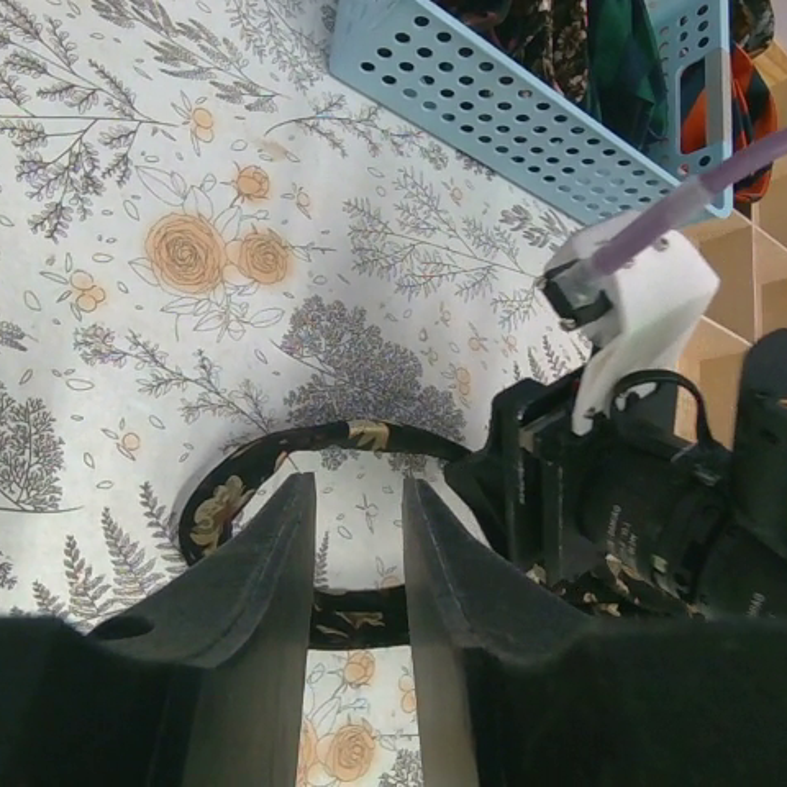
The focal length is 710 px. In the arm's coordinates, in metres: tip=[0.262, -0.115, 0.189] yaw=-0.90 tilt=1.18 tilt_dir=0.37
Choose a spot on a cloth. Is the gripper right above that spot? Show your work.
Cloth: at (76, 253)
Spot straight below the gripper: (114, 518)
Gap right in the picture ≈ -0.026 m
Gap up in the picture ≈ 0.111 m
Picture right, in the arm's axes = (cos(yaw), sin(yaw)) = (cos(-0.90), sin(-0.90)) = (0.622, -0.783)
Picture up, in the arm's axes = (-sin(yaw), cos(yaw)) = (0.783, 0.622)
Move = gap right · picture right + gap up · picture up = -0.026 · (0.622, -0.783) + 0.111 · (0.783, 0.622) = (0.071, 0.089) m
Goal = tip + move = (0.262, -0.115) + (0.071, 0.089) = (0.333, -0.026) m
Length of the move = √(0.071² + 0.089²) = 0.114 m
Lined up (within 0.02 m)? 0.114 ≥ 0.02, so no
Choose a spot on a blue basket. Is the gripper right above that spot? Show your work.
Blue basket: at (410, 56)
Spot straight below the gripper: (114, 518)
Gap right in the picture ≈ 0.119 m
Gap up in the picture ≈ 0.242 m
Picture right, in the arm's axes = (cos(yaw), sin(yaw)) = (cos(-0.90), sin(-0.90)) = (0.622, -0.783)
Picture up, in the arm's axes = (-sin(yaw), cos(yaw)) = (0.783, 0.622)
Move = gap right · picture right + gap up · picture up = 0.119 · (0.622, -0.783) + 0.242 · (0.783, 0.622) = (0.264, 0.057) m
Goal = tip + move = (0.262, -0.115) + (0.264, 0.057) = (0.526, -0.058) m
Length of the move = √(0.264² + 0.057²) = 0.270 m
Lined up (within 0.02 m)? 0.270 ≥ 0.02, so no
